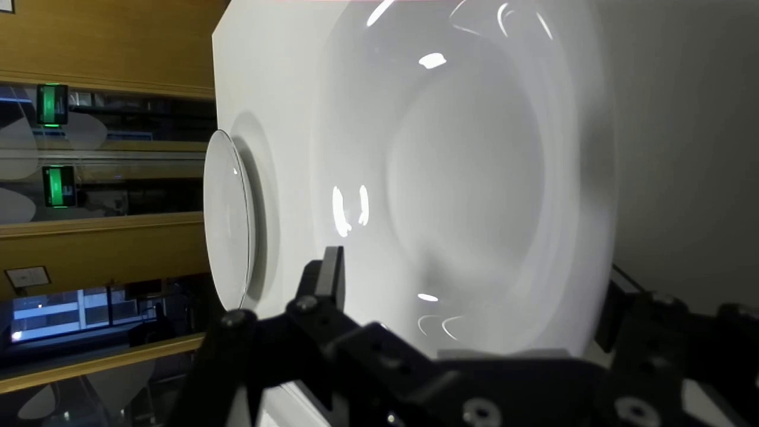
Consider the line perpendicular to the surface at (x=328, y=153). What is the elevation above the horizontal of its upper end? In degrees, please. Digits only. 57
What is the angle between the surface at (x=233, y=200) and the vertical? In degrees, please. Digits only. 85
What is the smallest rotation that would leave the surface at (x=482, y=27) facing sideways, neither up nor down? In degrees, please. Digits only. 64
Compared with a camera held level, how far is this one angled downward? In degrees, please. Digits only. 34
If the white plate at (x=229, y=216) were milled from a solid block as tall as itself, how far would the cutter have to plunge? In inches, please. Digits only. 0.7
